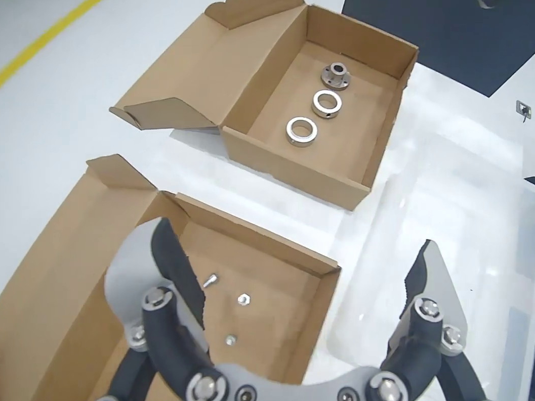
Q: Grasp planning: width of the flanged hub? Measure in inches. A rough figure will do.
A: 2 inches
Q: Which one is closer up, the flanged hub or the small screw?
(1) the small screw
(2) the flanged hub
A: (1)
